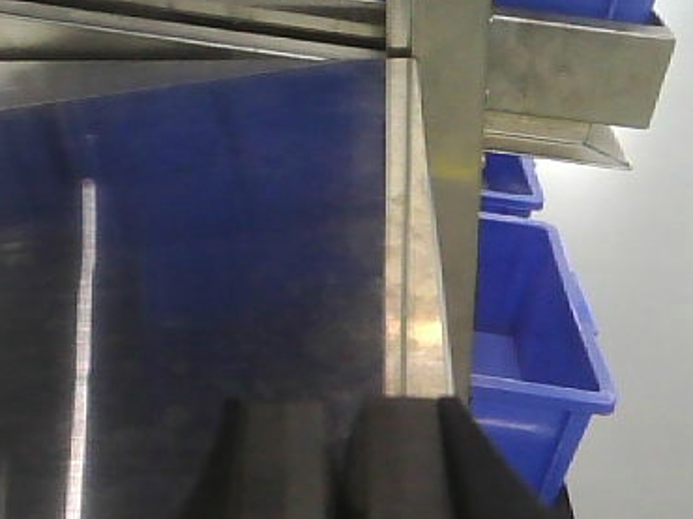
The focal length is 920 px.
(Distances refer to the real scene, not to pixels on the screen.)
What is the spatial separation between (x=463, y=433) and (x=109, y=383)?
0.211 meters

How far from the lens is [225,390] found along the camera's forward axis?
11.76 inches

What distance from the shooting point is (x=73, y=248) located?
0.366 metres

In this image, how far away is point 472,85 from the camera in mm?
548

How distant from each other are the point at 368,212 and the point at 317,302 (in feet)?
0.203

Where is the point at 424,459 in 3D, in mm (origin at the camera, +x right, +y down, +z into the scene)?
(8, 22, 102)

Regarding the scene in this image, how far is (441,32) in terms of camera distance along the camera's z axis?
0.536 meters

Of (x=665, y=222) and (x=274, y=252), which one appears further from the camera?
(x=665, y=222)

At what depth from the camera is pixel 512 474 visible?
0.099m

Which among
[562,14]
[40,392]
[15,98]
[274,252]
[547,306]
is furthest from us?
[547,306]

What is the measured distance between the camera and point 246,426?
0.106 m

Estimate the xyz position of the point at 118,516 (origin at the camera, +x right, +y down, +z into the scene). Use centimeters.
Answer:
(-6.3, 7.1, 25.9)

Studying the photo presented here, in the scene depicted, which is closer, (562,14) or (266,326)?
(266,326)

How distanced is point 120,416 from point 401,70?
302 mm

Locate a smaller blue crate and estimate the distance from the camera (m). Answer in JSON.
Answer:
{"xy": [527, 338], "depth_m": 1.297}

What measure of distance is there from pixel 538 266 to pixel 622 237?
0.793 meters

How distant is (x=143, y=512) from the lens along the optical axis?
10.33 inches

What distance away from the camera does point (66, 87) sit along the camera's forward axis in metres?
0.517
